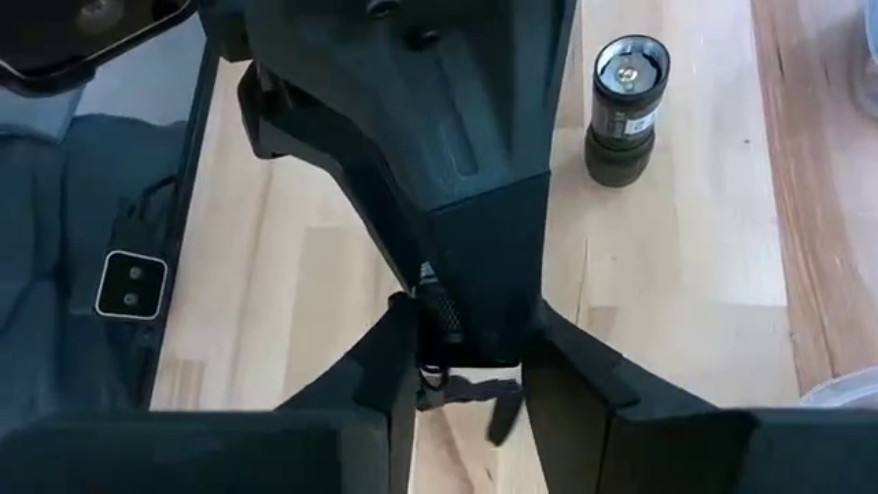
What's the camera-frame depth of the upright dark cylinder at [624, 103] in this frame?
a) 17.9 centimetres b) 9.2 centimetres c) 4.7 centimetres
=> a)
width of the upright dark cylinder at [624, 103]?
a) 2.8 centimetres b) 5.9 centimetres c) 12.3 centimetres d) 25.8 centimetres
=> a)
